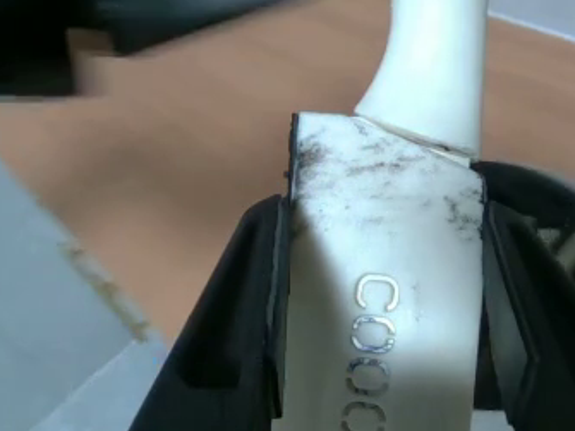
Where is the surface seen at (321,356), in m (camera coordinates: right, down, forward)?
(0.008, 0.032, 0.125)

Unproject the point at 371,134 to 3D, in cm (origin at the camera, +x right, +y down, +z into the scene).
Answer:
(2.0, -1.9, 13.2)

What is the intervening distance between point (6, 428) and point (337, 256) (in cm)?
143.2

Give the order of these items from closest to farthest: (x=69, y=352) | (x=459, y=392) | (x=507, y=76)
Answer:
(x=459, y=392) < (x=507, y=76) < (x=69, y=352)

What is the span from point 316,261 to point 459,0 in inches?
2.83

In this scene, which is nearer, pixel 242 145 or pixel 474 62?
pixel 474 62

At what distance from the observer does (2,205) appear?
3.480 ft

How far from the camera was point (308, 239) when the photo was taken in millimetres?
129

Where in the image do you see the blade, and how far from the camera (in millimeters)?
(387, 268), 126 millimeters

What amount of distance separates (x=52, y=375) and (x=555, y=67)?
120.5 cm

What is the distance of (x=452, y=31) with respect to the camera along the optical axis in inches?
5.24

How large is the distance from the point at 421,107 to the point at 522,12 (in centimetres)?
67.5

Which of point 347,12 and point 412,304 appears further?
point 347,12

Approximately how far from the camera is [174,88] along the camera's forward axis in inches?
32.52

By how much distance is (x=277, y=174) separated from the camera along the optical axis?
25.01 inches

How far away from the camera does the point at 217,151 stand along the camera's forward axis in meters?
0.691

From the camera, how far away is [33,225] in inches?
43.83

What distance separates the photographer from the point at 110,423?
133.9 centimetres
